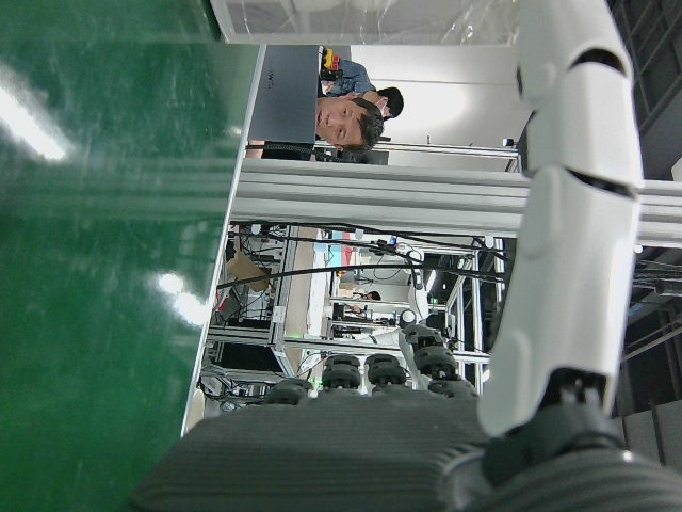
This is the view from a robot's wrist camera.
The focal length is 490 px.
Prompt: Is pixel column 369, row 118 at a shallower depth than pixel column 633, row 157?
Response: no

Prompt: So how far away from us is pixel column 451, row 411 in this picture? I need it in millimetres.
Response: 93

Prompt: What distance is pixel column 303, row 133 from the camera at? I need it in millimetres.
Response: 1185

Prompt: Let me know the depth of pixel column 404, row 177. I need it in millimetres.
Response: 500

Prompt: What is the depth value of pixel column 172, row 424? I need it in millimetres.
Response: 242

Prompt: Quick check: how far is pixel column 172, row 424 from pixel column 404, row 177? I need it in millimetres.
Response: 338

